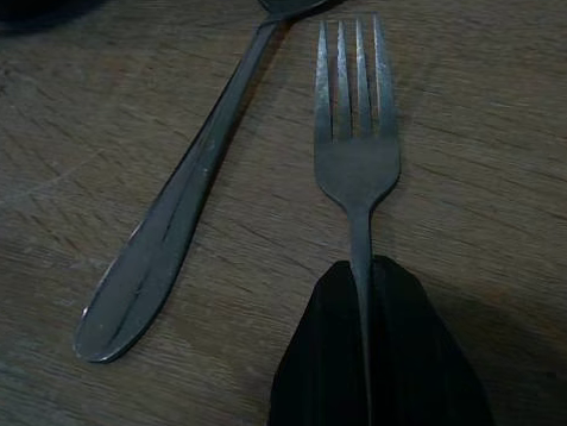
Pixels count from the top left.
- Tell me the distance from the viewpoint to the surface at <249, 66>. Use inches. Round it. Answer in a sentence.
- It's about 6 in away.
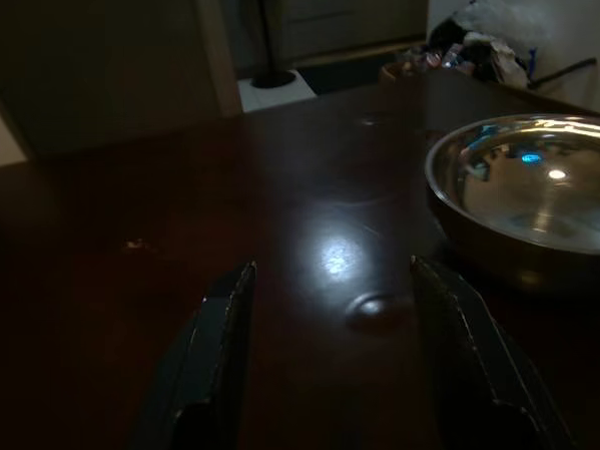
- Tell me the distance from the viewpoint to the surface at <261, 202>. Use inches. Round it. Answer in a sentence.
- It's about 15 in away.
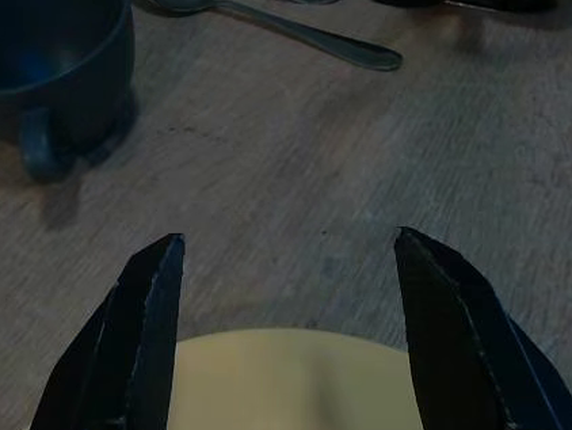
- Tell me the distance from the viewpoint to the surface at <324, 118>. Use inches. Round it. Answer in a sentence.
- It's about 11 in away.
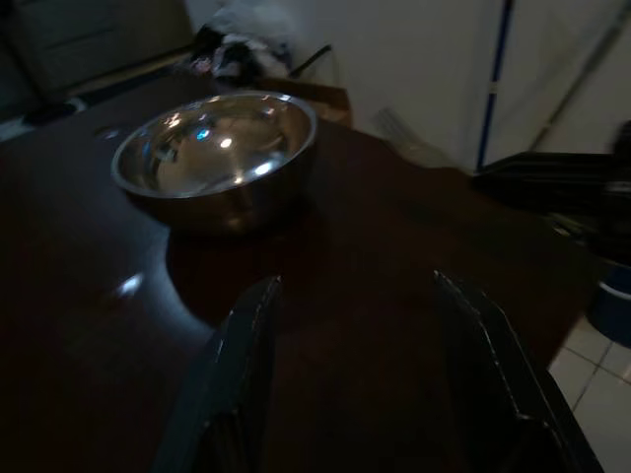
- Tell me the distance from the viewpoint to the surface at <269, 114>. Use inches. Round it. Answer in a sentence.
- It's about 15 in away.
